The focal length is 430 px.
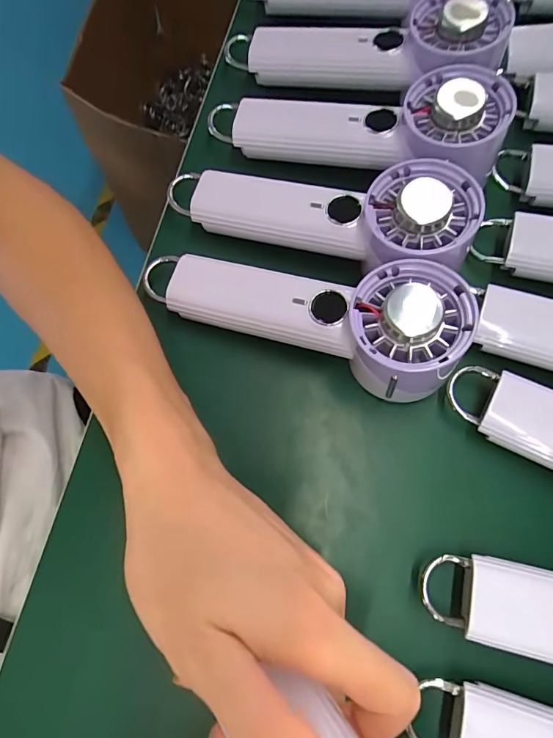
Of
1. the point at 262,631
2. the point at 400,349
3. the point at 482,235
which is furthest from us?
the point at 482,235

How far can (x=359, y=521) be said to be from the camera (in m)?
0.250

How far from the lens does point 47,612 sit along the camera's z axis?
25.4 centimetres

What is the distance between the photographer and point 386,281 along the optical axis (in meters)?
0.233

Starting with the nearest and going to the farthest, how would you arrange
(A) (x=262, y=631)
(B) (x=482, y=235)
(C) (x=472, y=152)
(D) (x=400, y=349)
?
(A) (x=262, y=631)
(D) (x=400, y=349)
(C) (x=472, y=152)
(B) (x=482, y=235)

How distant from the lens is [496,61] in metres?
0.277

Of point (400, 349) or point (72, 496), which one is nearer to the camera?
point (400, 349)

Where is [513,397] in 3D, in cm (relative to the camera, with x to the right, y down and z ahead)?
(13.2, 1.6, 24.1)

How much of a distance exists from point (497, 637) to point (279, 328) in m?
0.190

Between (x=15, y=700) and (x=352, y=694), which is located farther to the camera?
(x=15, y=700)

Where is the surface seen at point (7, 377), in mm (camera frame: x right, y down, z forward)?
(-236, 7, 379)

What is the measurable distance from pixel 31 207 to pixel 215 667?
0.257m

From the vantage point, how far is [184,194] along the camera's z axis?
1.031ft

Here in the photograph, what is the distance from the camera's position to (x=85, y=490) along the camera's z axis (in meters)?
0.259

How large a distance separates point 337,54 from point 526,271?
19.6 cm

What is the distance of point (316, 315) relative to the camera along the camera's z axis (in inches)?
9.45

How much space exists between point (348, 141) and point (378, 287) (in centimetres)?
11.6

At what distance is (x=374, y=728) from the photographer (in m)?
0.153

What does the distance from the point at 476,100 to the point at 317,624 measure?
27.9 cm

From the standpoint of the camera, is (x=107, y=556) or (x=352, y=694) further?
(x=107, y=556)

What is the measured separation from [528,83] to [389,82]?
10.7 centimetres

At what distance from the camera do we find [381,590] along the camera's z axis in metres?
0.241

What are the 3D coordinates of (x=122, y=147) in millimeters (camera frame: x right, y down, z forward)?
(-251, -361, 705)
